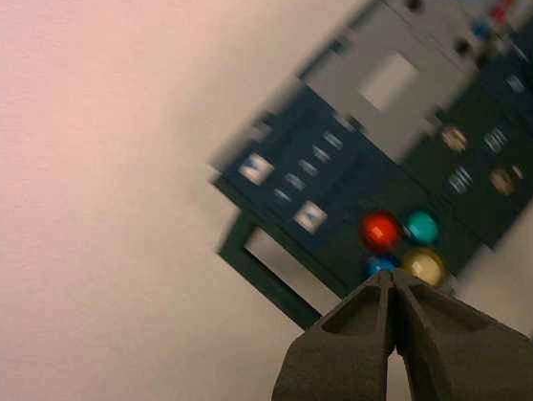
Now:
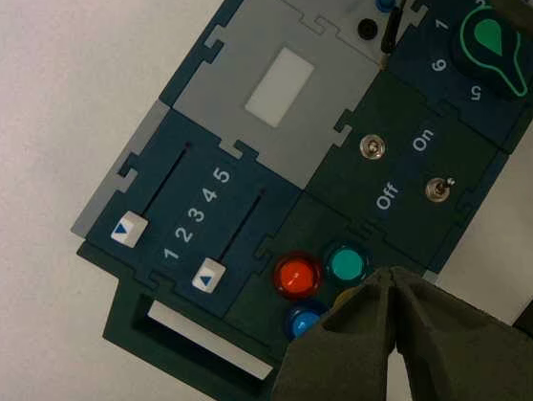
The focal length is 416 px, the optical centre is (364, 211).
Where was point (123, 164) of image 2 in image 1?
[258, 118]
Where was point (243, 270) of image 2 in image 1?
[336, 218]
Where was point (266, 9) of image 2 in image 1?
[387, 21]
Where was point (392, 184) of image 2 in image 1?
[465, 169]
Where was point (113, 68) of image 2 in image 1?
[244, 54]
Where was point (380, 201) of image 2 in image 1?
[454, 181]
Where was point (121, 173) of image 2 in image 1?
[256, 125]
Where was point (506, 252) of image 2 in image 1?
out of view
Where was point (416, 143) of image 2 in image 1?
[489, 140]
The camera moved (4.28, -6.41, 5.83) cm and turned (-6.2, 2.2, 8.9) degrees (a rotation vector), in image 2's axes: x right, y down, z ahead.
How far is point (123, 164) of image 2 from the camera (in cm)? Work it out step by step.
Same point in image 1: (258, 118)
Lens distortion: small
Without the rotation = (258, 118) rotated by (6.2, -2.2, -8.9) degrees = (220, 88)
Shift in x = 220 - 123 = 97 px
Pixels from centre = 220 - 364 = -144 px
Depth = (focal length * move right - pixels from centre * move ahead) / shift = (416 * 4.28 - (-144) * 5.83) / 97 = (1780.48 - (-839.52)) / 97 = 2620 / 97 = 27.0 cm
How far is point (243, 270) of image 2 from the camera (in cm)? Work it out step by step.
Same point in image 1: (336, 218)
Lens distortion: small
Without the rotation = (336, 218) rotated by (6.2, -2.2, -8.9) degrees = (318, 179)
Shift in y = 179 - 270 = -91 px
Pixels from centre = 179 - 211 = -32 px
Depth = (focal length * move down - pixels from centre * move ahead) / shift = (416 * (-6.41) - (-32) * 5.83) / (-91) = (-2666.56 - (-186.56)) / (-91) = -2480 / (-91) = 27.3 cm
